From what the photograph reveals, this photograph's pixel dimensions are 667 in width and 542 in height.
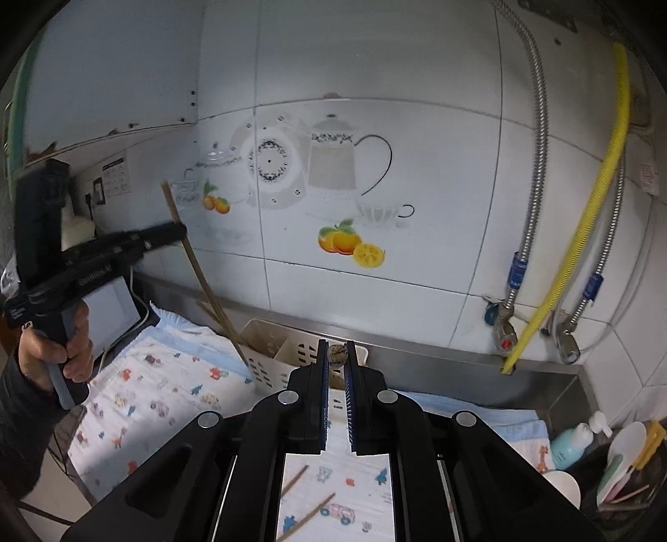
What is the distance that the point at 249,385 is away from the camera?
1.495 ft

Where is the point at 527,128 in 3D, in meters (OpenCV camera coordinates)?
(0.239, -0.190, 0.202)

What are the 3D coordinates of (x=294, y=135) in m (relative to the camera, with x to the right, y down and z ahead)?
(-0.051, -0.202, 0.306)

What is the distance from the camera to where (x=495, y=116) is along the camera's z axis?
21.3 centimetres

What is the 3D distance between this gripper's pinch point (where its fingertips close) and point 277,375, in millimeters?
273

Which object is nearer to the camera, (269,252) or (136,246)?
(136,246)

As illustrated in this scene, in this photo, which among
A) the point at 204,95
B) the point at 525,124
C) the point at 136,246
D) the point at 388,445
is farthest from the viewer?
the point at 204,95

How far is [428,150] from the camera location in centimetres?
26.6

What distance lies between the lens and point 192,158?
14.47 inches

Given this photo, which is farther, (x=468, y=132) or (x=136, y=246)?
(x=468, y=132)

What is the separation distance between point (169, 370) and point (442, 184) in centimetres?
61.6

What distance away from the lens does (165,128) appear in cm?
28.4

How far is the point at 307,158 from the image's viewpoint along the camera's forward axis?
1.046 feet

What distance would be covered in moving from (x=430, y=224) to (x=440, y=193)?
0.043 metres

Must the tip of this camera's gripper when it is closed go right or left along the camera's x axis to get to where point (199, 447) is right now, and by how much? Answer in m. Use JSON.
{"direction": "left", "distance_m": 0.037}

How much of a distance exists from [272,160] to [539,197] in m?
0.352

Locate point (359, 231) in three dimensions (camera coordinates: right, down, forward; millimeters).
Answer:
(38, -72, 350)

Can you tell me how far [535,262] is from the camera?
0.278 m

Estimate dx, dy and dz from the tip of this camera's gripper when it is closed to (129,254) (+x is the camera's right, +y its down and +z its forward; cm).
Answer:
(-14.5, -5.7, 1.1)

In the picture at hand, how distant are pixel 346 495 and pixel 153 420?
14.67 inches

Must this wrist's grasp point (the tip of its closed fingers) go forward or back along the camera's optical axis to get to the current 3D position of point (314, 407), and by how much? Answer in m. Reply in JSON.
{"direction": "back", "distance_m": 0.051}

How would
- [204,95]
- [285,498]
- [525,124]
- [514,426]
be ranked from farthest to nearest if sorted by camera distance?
[514,426]
[204,95]
[285,498]
[525,124]

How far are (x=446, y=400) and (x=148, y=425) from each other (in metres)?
0.572

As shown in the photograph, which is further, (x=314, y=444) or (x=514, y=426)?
(x=514, y=426)

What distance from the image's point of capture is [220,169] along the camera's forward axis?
0.365 m

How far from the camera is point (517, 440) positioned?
298mm

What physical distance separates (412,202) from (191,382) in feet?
1.696
